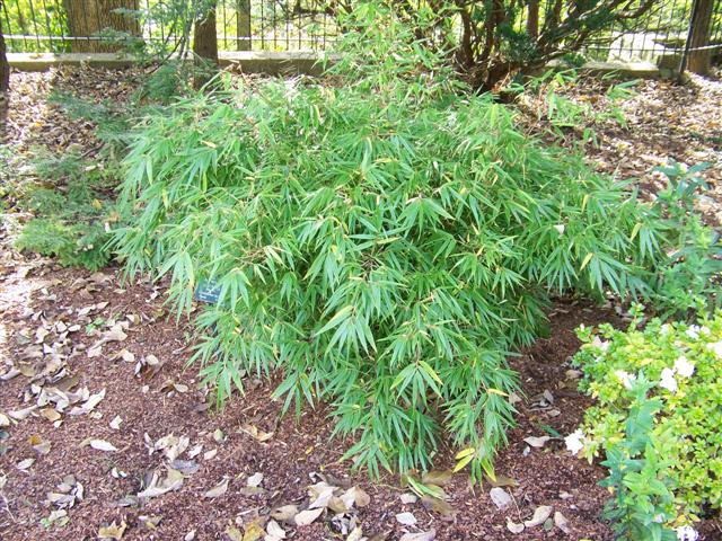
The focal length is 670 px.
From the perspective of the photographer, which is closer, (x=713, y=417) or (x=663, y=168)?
(x=713, y=417)

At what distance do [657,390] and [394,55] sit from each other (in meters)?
1.52

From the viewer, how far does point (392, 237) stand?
2.17 metres

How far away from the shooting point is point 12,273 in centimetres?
367

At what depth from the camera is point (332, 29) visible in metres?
5.88

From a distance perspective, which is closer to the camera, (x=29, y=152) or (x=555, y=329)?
(x=555, y=329)

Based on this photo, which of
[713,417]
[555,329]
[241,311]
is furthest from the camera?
[555,329]

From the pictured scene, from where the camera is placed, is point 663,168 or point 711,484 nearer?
point 711,484

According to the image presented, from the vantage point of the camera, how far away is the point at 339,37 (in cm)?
271

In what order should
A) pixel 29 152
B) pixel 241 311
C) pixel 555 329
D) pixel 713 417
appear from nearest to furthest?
pixel 713 417 → pixel 241 311 → pixel 555 329 → pixel 29 152

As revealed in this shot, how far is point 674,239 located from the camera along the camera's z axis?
2.60m

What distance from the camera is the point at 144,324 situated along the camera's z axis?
3.32 meters

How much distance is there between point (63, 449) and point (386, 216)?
1599mm

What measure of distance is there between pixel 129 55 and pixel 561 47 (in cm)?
364

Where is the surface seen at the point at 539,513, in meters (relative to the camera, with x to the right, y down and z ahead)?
(0.61, 0.82, 2.27)

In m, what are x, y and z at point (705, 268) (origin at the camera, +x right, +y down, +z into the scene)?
(1.22, -0.01, 2.36)

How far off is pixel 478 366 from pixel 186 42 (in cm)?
353

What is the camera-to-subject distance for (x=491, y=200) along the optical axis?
2246 millimetres

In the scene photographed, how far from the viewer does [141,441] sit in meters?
2.68

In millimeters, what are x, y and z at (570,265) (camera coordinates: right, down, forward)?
(703, -17, 2252)

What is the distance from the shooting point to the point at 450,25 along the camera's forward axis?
3848 mm

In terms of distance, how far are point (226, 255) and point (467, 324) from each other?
2.71 ft

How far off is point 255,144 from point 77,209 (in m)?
1.80
